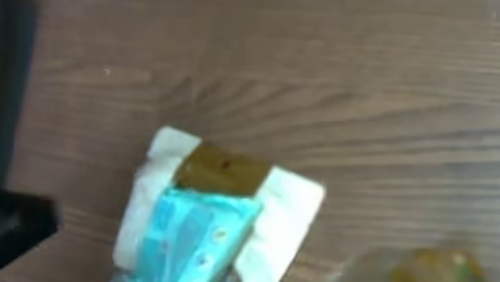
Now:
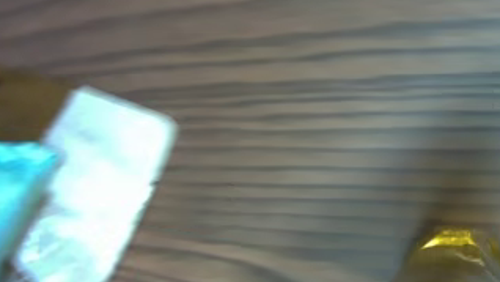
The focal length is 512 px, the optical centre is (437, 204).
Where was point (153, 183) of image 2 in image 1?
[309, 224]
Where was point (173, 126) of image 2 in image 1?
[324, 190]
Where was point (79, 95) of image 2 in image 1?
[273, 170]
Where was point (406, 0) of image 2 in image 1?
[465, 118]
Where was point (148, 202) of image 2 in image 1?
[306, 235]
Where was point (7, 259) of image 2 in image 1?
[231, 263]
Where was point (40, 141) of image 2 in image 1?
[252, 196]
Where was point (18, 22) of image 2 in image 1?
[244, 129]
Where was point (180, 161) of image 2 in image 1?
[327, 212]
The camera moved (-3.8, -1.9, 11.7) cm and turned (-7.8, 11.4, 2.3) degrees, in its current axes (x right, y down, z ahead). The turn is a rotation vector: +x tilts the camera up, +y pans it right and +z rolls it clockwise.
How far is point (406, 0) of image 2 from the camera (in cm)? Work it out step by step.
Same point in image 1: (465, 118)
Lens distortion: small
With the camera's turn undone = (465, 118) rotated by (7.8, -11.4, -2.3) degrees = (357, 44)
Shift in x = 357 − 406 = -49 px
Pixels from centre = 357 − 437 = -80 px
Depth = (focal length × move right − pixels from centre × move ahead) ÷ shift = (512 × (-3.8) − (-80) × 11.7) ÷ (-49) = (-1945.6 − (-936)) ÷ (-49) = -1009.6 ÷ (-49) = 20.6 cm
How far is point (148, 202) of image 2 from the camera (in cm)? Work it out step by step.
Same point in image 1: (306, 235)
Lens distortion: small
With the camera's turn undone = (306, 235) rotated by (7.8, -11.4, -2.3) degrees = (190, 172)
Shift in x = 190 − 148 = 42 px
Pixels from centre = 190 − 437 = -247 px
Depth = (focal length × move right − pixels from centre × move ahead) ÷ shift = (512 × (-3.8) − (-247) × 11.7) ÷ 42 = (-1945.6 − (-2889.9)) ÷ 42 = 944.3 ÷ 42 = 22.5 cm
